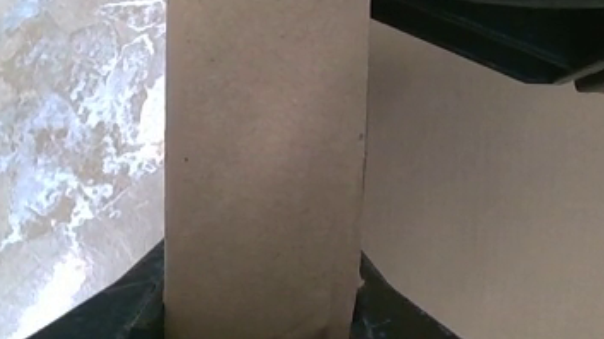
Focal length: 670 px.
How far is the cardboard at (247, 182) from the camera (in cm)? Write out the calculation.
True size ≈ 2.8 cm
Edges: (167, 179), (362, 188)
Apparent size = √((362 - 167)² + (188 - 179)²) = 195 px
Distance = focal length × true size / apparent size = 670 × 2.8 / 195 = 9.6 cm
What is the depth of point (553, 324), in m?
0.228
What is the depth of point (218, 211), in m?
0.097
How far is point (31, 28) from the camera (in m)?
0.239
